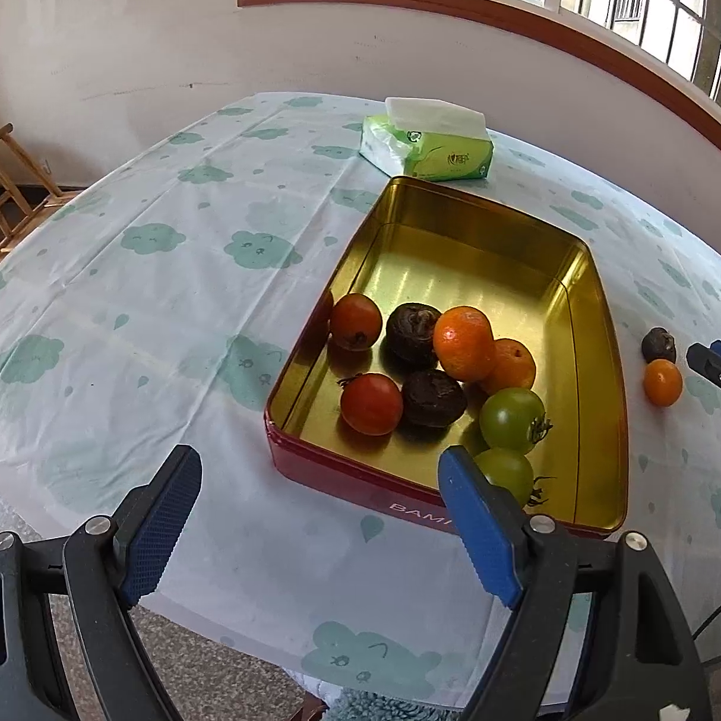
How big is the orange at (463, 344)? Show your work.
True size: about 3.9 cm
Endpoints: (457, 306), (469, 381)
Apparent size = sqrt((469 - 457)^2 + (381 - 306)^2) = 76 px
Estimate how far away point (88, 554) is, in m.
0.058
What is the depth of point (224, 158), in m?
0.392
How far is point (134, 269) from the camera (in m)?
0.268
